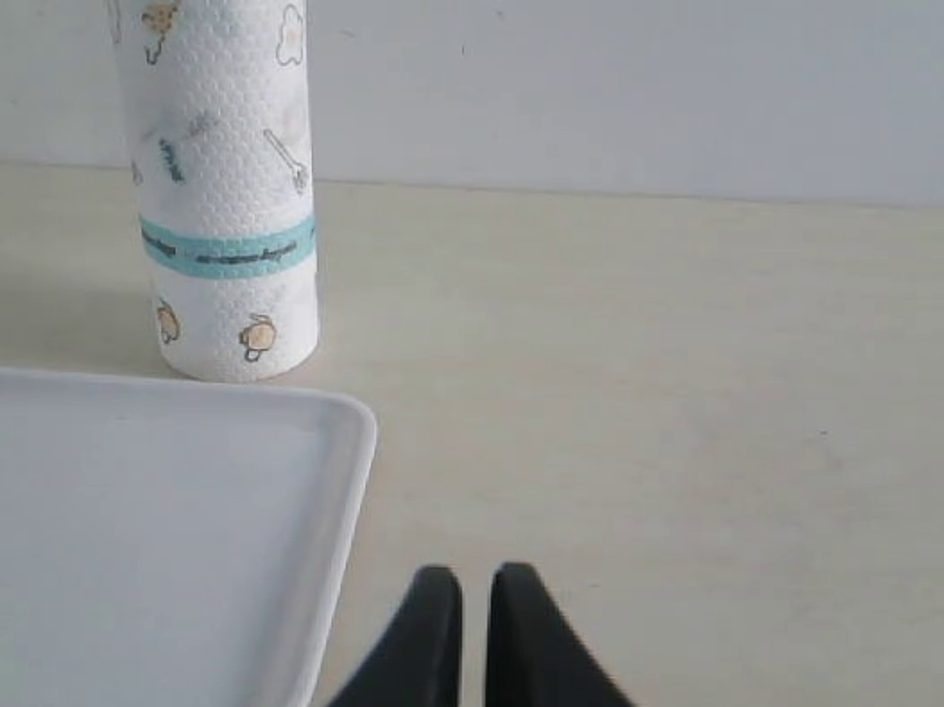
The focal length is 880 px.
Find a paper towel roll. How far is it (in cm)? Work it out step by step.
Location: (223, 195)
Edge pixels: (137, 193), (312, 185)
Span in pixels = sqrt((312 - 137)**2 + (193 - 185)**2) = 175 px
Real span ~ 7.8 cm
Distance from the camera = focal length * real span / span in pixels = 880 * 7.8 / 175 = 39.2 cm
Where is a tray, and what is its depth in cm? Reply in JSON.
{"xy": [95, 557], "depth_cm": 34.7}
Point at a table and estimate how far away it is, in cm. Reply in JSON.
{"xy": [720, 392], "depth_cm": 46.0}
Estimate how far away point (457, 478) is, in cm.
39.6
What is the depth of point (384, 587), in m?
0.342
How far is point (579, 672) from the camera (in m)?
0.089
